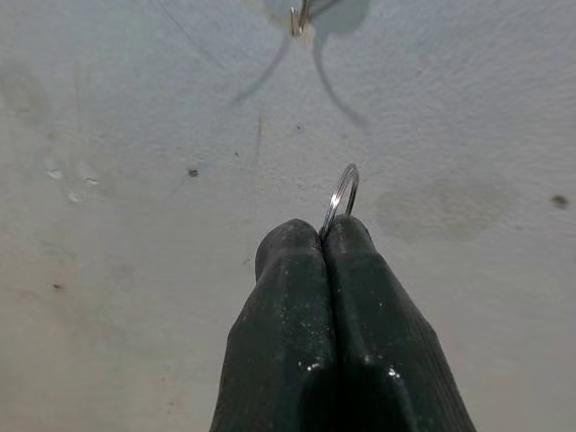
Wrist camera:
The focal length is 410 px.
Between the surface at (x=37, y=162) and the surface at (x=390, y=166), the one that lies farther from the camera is the surface at (x=37, y=162).
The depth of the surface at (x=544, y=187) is 0.22 m.
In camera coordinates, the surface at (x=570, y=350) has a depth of 0.25 m.
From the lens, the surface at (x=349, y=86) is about 0.24 m away.
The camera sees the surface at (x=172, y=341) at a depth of 0.41 m.
